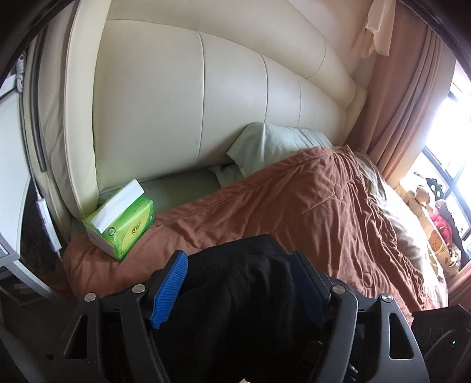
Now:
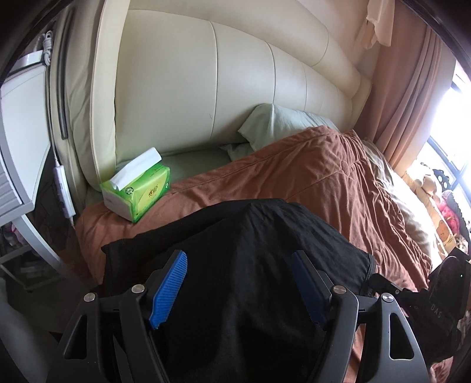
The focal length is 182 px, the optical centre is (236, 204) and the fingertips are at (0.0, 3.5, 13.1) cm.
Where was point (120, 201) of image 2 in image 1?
[103, 240]
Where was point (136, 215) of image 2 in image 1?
[120, 254]
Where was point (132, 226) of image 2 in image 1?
[117, 264]
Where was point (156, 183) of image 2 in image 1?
[139, 219]
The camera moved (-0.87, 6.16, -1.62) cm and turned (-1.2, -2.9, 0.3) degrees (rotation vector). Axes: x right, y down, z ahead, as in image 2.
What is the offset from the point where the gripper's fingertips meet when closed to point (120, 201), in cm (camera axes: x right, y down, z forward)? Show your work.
Match in image 1: (103, 240)
Lens distortion: too large to triangulate
Depth by eye ~ 26.7 cm
Right of the camera ~ -20.1 cm
Down from the camera ~ -0.7 cm
From the fingertips = (right, down, depth) - fingertips = (-20.1, -0.7, 26.7) - (0.0, 3.5, 13.1) = (-20.1, -4.2, 13.6) cm
Would the fingertips close on that exact spot? no
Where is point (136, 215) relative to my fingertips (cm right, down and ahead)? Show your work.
Match in image 1: (120, 254)
Lens distortion: too large to triangulate
Depth by eye ~ 28.8 cm
Right of the camera ~ -17.9 cm
Down from the camera ~ 1.9 cm
From the fingertips = (right, down, depth) - fingertips = (-17.9, 1.9, 28.8) - (0.0, 3.5, 13.1) = (-17.9, -1.6, 15.7) cm
Would the fingertips close on that exact spot? no
